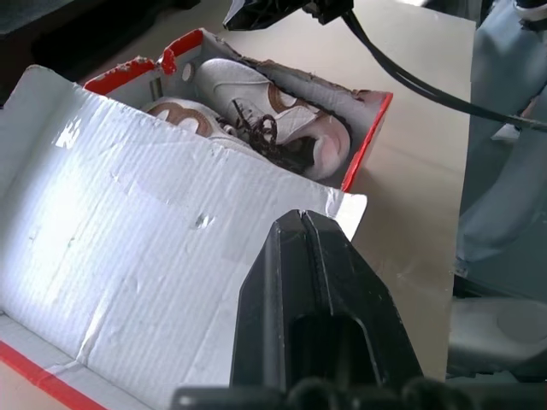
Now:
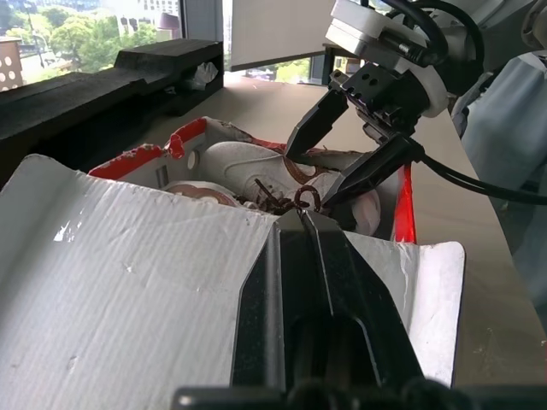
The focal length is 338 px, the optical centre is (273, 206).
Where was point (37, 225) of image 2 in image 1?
[41, 130]
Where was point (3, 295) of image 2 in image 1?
[18, 185]
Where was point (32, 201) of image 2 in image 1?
[35, 108]
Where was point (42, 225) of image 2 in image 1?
[45, 131]
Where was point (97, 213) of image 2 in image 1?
[91, 126]
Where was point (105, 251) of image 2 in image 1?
[97, 161]
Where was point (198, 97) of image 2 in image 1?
out of view
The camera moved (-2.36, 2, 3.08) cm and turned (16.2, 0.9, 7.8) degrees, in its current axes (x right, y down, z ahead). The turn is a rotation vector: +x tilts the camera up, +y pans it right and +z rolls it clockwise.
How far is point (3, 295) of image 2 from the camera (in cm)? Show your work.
Same point in image 1: (18, 185)
Lens distortion: too large to triangulate
Estimated depth ≈ 14.6 cm
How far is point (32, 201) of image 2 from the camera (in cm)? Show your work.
Same point in image 1: (35, 108)
Lens distortion: too large to triangulate
Estimated depth ≈ 16.6 cm
